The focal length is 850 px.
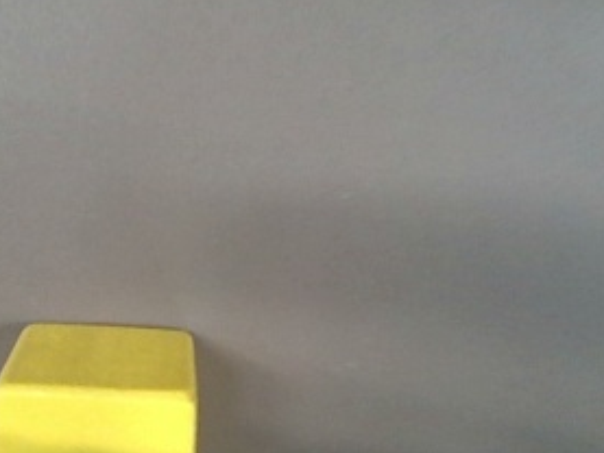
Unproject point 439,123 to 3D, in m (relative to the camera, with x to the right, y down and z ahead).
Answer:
(0.037, -0.029, 0.240)

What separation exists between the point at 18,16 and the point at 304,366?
0.420ft

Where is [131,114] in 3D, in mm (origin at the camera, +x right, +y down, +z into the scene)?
(-47, -31, 229)

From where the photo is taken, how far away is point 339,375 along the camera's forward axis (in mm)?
252

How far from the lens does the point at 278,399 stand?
251mm

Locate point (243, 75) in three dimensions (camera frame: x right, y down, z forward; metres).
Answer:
(-0.016, -0.041, 0.231)

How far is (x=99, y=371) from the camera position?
20.8 centimetres

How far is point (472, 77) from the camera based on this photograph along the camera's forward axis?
9.40 inches

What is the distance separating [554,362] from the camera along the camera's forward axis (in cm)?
25.9

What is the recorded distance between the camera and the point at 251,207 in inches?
9.38

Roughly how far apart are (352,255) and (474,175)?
4.0 cm

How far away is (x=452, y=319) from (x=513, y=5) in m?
0.09

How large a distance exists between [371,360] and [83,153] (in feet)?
0.34

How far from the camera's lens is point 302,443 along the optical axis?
0.834 ft

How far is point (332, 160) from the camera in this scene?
238 mm

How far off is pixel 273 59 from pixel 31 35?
0.07m

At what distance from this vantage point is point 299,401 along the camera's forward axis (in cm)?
25.2

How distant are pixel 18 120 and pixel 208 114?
5.3 centimetres
